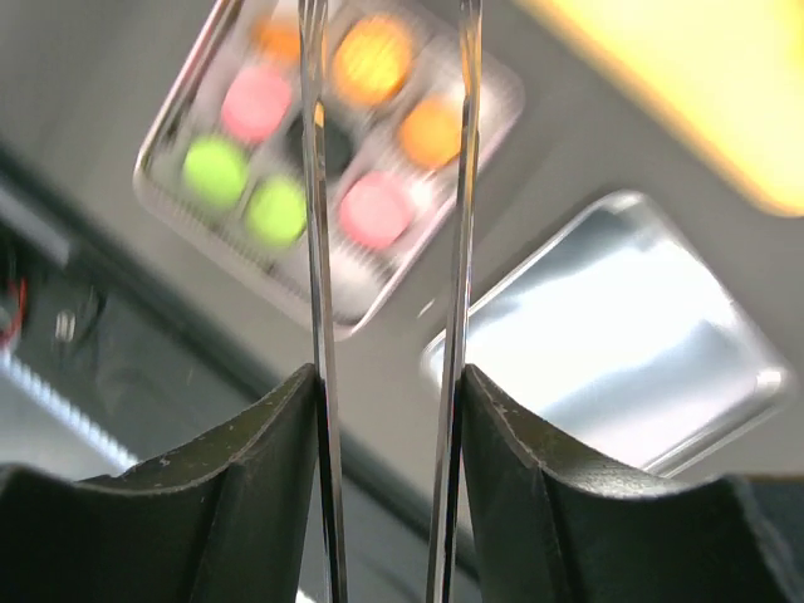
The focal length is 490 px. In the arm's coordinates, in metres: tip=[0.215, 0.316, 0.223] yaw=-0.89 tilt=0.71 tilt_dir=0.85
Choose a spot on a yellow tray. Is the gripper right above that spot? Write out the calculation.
Yellow tray: pixel (712, 68)
Spot straight below the gripper: (434, 284)
Offset right in the image ≈ 0.170 m
Offset up in the image ≈ 0.142 m
Image right, in the arm's axes = (cos(yaw), sin(yaw)) = (cos(-0.89), sin(-0.89)) = (0.629, -0.777)
Image up, in the arm's axes = (-sin(yaw), cos(yaw)) = (0.777, 0.629)
Move = offset right × image right + offset up × image up = 0.170 × (0.629, -0.777) + 0.142 × (0.777, 0.629) = (0.217, -0.043) m
Target = tip + move = (0.215, 0.316) + (0.217, -0.043) = (0.432, 0.273) m
Length of the move = √(0.217² + (-0.043)²) = 0.221 m
Lined up (within 0.02 m)? 0.221 ≥ 0.02, so no
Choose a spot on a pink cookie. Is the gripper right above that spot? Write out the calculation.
Pink cookie: pixel (258, 97)
Spot straight below the gripper: (434, 284)
Offset right in the image ≈ -0.116 m
Offset up in the image ≈ 0.124 m
Image right, in the arm's axes = (cos(yaw), sin(yaw)) = (cos(-0.89), sin(-0.89)) = (0.629, -0.777)
Image up, in the arm's axes = (-sin(yaw), cos(yaw)) = (0.777, 0.629)
Move = offset right × image right + offset up × image up = -0.116 × (0.629, -0.777) + 0.124 × (0.777, 0.629) = (0.023, 0.168) m
Target = tip + move = (0.215, 0.316) + (0.023, 0.168) = (0.238, 0.484) m
Length of the move = √(0.023² + 0.168²) = 0.170 m
Lined up (within 0.02 m)? 0.170 ≥ 0.02, so no
